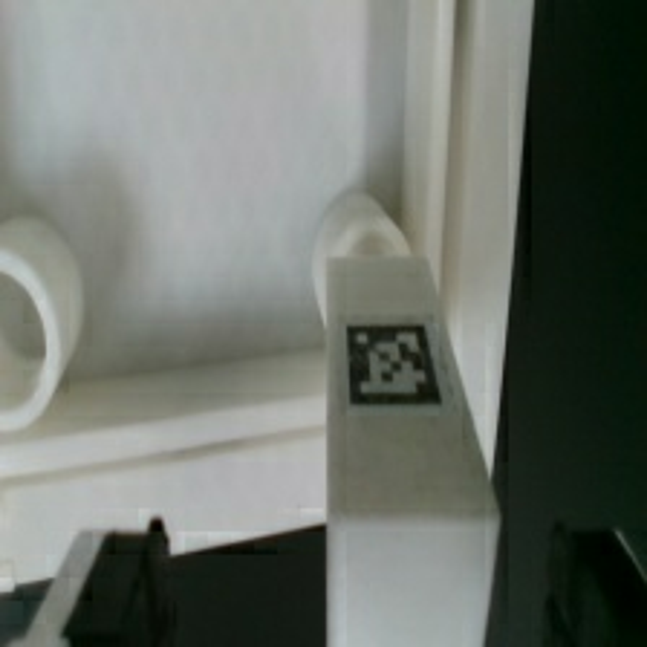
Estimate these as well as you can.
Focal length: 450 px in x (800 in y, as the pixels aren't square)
Straight-line distance, the socket seen at (x=353, y=238) to the point at (x=270, y=333), in cm? Number only.
4.4
How much is the distance from the point at (x=362, y=102) to the point at (x=466, y=593), in cm? Number only.
11.0
How far are the point at (x=62, y=313) and the point at (x=319, y=218) from each other, in cm? Number only.
8.6
Give the depth of the socket seen at (x=353, y=238) relative to the camera. (in cm) Number only.
15.0
How far does the point at (x=192, y=189) sit from the point at (x=145, y=212), in cm? Number only.
1.6
So is the point at (x=62, y=313) further from the camera than 7cm, would you say?
Yes
